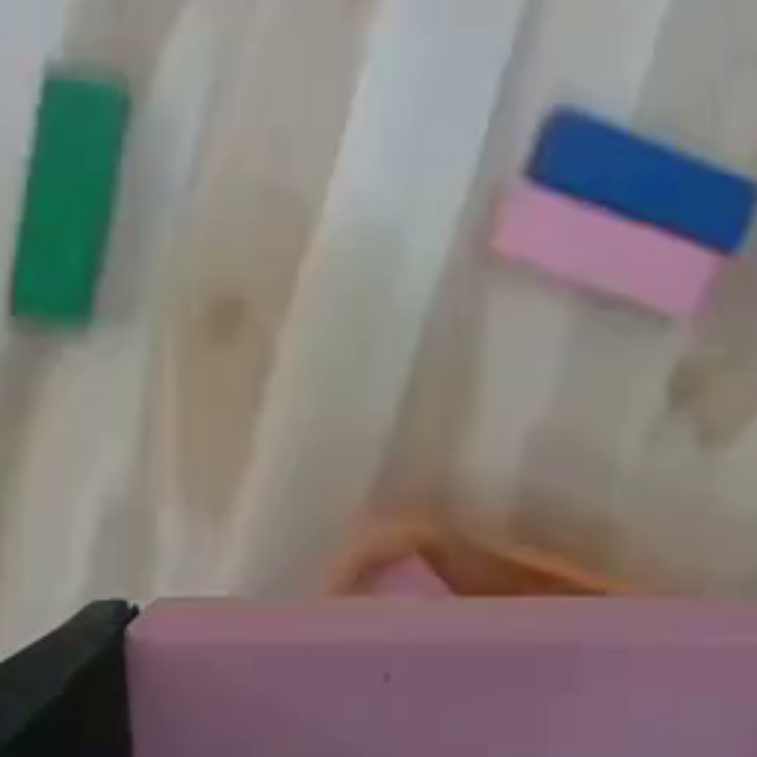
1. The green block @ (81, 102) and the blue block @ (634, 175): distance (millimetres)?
170
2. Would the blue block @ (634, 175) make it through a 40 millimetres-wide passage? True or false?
True.
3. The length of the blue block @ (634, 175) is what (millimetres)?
76
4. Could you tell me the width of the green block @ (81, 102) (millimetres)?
23
